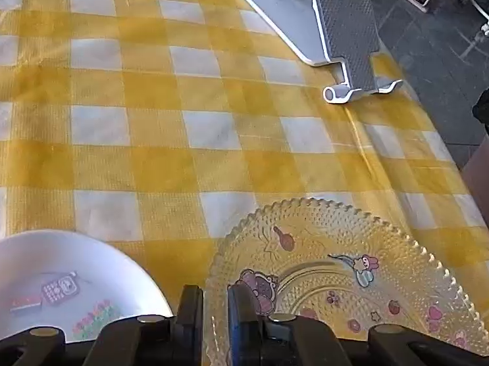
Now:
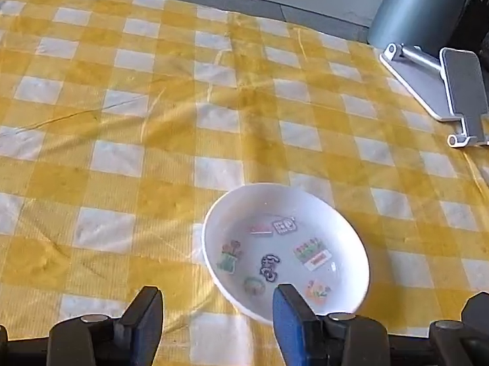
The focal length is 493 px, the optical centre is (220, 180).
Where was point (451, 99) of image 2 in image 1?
[327, 39]
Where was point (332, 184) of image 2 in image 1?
[140, 200]
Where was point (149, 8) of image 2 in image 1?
out of view
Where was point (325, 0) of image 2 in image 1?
out of view
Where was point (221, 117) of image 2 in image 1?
out of view
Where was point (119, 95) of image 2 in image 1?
out of view
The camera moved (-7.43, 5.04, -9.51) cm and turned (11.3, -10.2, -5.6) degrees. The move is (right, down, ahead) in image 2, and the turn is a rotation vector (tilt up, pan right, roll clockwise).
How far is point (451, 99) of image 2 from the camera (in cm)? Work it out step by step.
In image 1: (327, 39)
Lens distortion: too large to triangulate
Depth ≈ 40.1 cm
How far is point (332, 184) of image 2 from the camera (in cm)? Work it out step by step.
In image 1: (140, 200)
Lens distortion: small
Without the rotation = (140, 200) rotated by (-11.3, 10.2, 5.6) degrees = (221, 295)
Parallax in x = 221 - 332 = -111 px
Pixels from centre = 221 - 220 = 1 px
Depth = (focal length × move right - pixels from centre × move ahead) / parallax = (493 × (-7.43) - 1 × (-9.51)) / (-111) = (-3662.99 - (-9.51)) / (-111) = -3653.48 / (-111) = 32.9 cm
